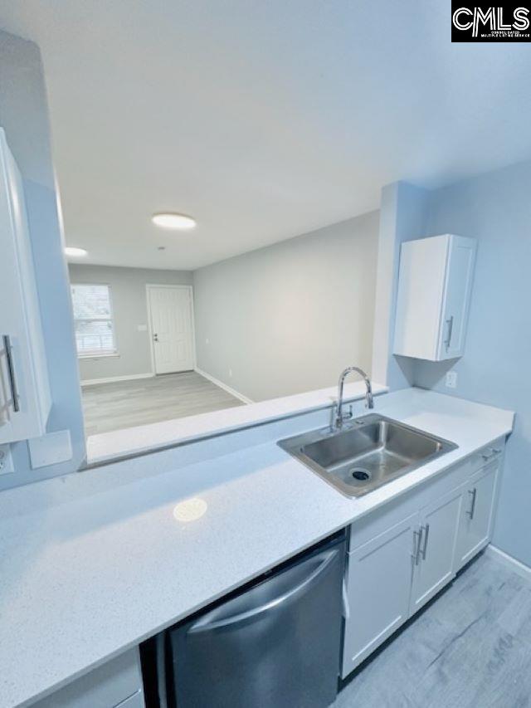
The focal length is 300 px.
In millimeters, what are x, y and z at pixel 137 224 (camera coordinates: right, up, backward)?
(-1213, 1224, -2846)

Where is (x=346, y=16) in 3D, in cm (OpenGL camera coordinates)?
(21, 88, -79)

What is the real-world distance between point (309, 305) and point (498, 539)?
2427 millimetres

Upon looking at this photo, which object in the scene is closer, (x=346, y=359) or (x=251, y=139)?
(x=251, y=139)

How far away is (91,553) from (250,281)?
3883 millimetres

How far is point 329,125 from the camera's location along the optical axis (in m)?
1.28

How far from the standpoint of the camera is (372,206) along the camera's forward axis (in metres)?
2.34

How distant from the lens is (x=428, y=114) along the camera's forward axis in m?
1.19

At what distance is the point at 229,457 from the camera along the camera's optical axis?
1432mm

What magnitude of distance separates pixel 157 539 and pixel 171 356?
602 cm

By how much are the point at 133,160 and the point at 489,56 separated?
1.55 metres

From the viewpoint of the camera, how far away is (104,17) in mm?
799

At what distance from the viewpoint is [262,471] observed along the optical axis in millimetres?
1322

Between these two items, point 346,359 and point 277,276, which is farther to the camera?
point 277,276

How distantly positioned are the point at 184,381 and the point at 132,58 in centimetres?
561

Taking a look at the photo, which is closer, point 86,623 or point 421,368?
point 86,623

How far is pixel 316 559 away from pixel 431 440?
0.97 m

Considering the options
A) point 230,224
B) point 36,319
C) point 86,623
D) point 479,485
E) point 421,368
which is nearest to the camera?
point 86,623

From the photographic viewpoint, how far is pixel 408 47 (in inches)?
34.9

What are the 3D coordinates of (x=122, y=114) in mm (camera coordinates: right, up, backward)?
(-581, 970, -1222)

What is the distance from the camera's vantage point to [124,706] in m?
0.73

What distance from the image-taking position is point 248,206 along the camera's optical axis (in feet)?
7.66

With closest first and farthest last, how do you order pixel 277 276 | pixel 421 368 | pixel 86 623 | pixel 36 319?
1. pixel 86 623
2. pixel 36 319
3. pixel 421 368
4. pixel 277 276
